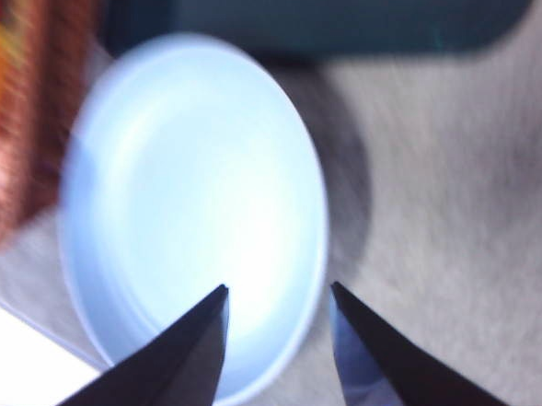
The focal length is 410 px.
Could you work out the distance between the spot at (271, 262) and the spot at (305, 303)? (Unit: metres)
0.028 m

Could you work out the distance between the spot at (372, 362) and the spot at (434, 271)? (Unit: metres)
0.103 m

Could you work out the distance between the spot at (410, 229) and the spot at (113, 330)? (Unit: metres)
0.193 m

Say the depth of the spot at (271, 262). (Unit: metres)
0.218 m

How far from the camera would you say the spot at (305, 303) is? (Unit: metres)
0.206 m

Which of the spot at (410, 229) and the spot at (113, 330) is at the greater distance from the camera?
the spot at (113, 330)

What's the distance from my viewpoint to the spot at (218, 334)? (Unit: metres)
0.103 m

